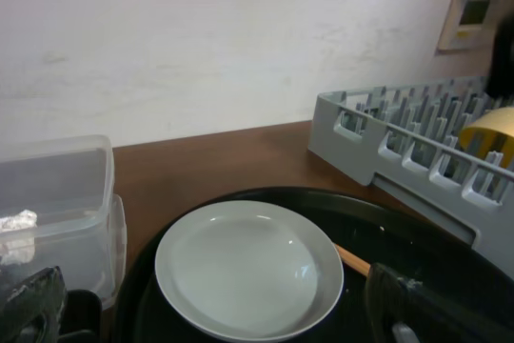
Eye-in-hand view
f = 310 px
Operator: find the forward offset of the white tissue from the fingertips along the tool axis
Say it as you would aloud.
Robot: Eleven centimetres.
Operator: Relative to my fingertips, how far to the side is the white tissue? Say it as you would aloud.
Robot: Fifteen centimetres left.
